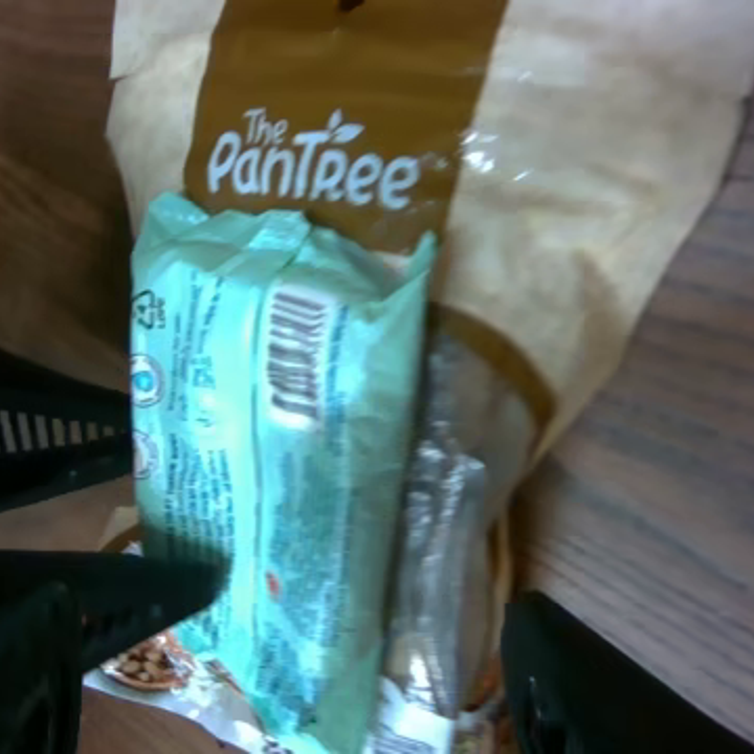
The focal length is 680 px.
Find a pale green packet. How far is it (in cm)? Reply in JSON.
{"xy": [277, 321], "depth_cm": 13.2}
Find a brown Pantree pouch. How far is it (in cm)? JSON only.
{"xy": [509, 124], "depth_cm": 13.0}
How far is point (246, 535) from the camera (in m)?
0.148
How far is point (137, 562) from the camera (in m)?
0.151
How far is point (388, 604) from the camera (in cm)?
13.6
